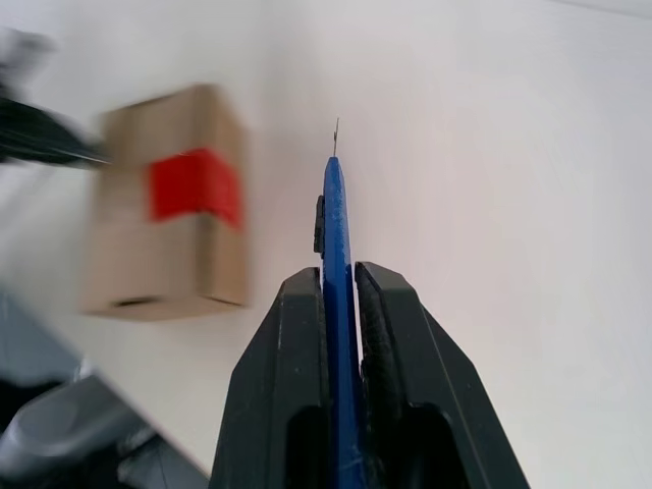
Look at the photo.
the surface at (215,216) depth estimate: 24.0 cm
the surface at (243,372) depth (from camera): 6.4 cm
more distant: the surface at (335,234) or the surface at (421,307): The surface at (335,234)
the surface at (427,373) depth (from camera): 6.0 cm
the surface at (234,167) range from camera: 28.5 cm
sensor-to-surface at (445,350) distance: 6.5 cm
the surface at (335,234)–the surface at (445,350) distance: 4.4 cm
